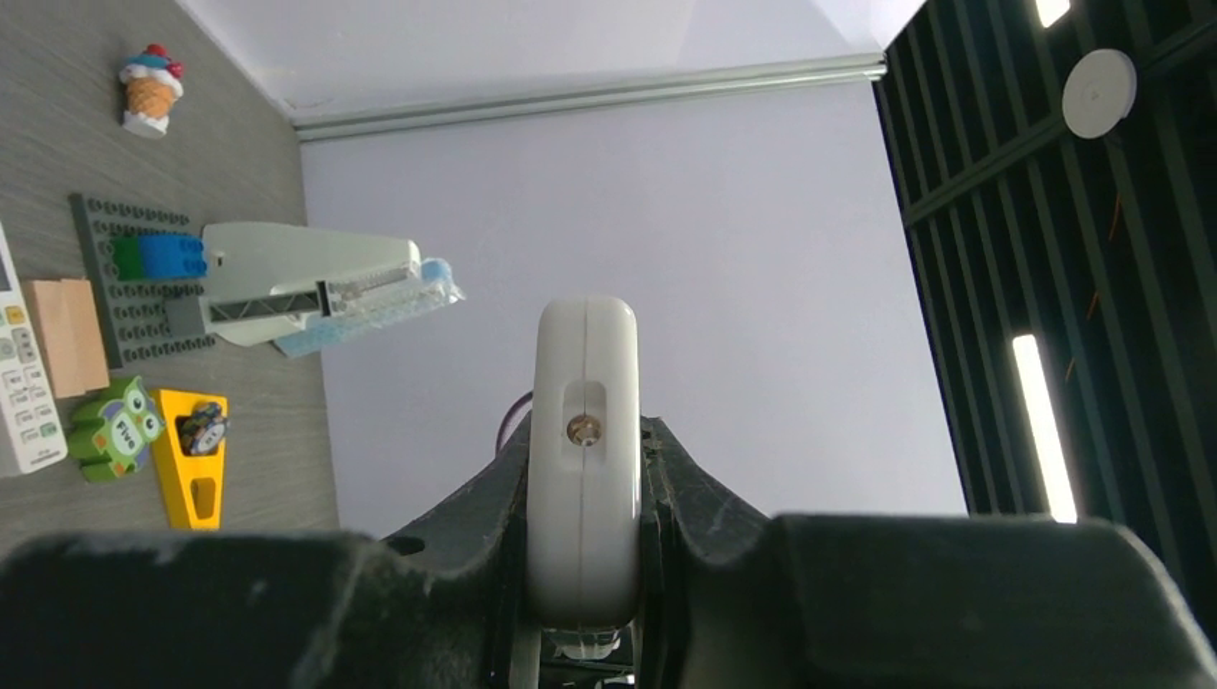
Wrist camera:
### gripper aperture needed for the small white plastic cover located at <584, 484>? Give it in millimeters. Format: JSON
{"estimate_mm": 17}

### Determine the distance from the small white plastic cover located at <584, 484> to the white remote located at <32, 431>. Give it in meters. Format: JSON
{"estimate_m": 0.425}

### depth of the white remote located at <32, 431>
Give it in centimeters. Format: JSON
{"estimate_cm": 35.6}

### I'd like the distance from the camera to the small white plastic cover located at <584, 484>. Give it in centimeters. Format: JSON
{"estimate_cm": 9.2}

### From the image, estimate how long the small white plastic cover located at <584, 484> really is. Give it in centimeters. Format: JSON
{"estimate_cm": 4.9}

